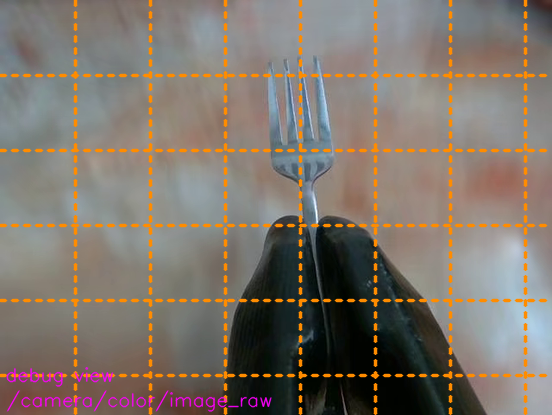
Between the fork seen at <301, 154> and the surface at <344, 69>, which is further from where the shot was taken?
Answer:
surface at <344, 69>
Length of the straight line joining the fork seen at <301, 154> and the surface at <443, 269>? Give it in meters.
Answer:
0.081
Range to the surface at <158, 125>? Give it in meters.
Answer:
0.239
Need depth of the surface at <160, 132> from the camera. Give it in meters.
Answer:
0.233
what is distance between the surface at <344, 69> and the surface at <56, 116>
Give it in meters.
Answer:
0.219
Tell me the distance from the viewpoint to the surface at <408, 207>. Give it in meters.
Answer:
0.176
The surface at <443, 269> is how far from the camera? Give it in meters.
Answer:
0.149
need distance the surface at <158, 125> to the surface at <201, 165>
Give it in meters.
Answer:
0.058
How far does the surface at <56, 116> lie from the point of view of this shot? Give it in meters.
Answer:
0.251
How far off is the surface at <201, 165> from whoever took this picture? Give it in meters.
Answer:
0.206
